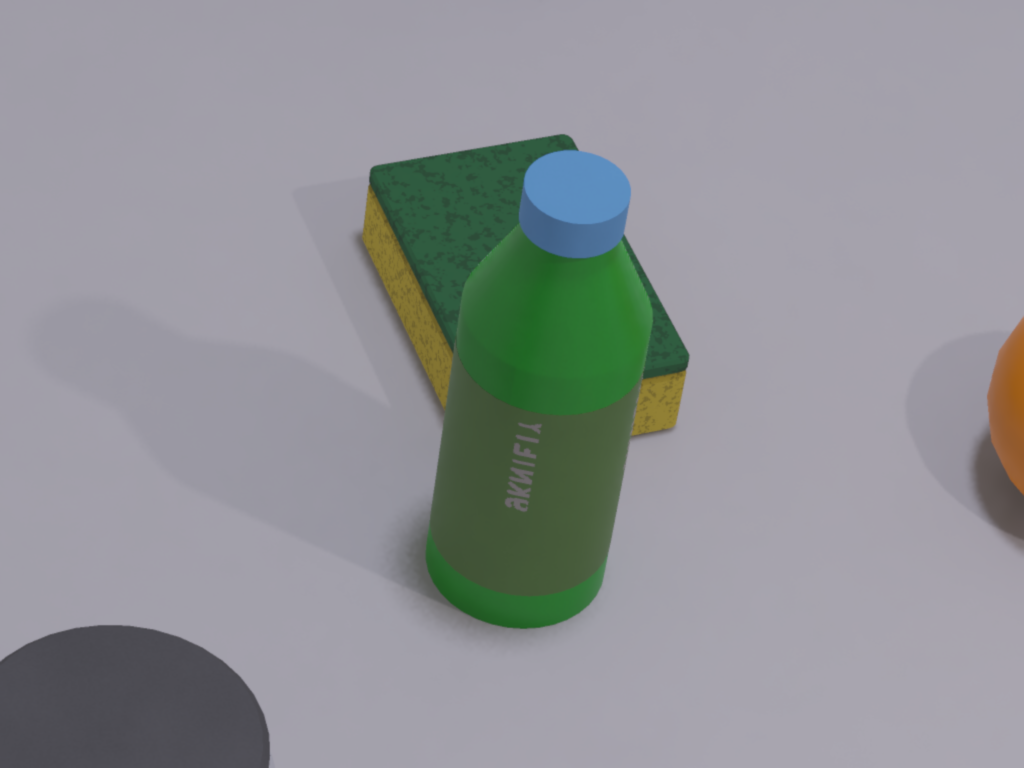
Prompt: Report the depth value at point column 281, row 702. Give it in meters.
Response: 1.18 m

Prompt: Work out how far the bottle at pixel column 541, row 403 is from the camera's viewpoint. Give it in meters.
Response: 1.14 m

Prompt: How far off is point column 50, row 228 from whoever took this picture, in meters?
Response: 1.31 m

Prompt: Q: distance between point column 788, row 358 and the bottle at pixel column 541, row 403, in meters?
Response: 0.18 m

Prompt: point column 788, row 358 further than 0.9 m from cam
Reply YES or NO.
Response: YES

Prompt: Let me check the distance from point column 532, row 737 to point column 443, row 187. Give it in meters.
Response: 0.20 m

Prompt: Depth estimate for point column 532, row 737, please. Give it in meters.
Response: 1.18 m

